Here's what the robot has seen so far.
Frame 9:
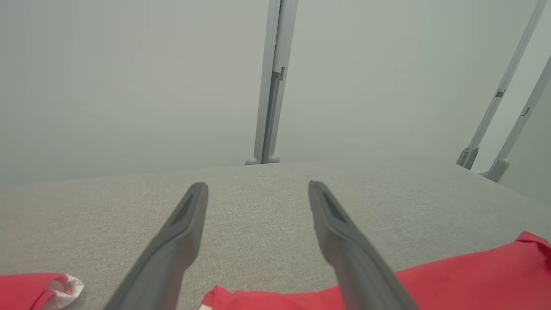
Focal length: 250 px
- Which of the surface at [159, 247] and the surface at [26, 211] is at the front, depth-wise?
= surface at [159, 247]
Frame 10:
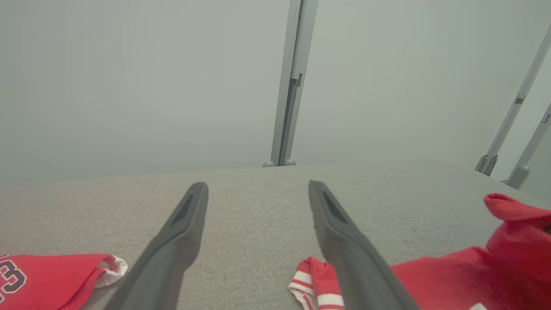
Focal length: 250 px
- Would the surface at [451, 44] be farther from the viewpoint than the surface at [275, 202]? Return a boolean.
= true
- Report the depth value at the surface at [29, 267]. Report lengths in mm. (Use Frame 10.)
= 187
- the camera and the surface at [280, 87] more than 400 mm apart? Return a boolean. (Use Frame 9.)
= true
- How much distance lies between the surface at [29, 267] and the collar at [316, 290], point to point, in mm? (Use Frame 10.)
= 230
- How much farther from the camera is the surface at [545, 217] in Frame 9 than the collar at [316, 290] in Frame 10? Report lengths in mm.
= 196
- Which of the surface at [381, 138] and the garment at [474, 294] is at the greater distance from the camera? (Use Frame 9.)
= surface at [381, 138]
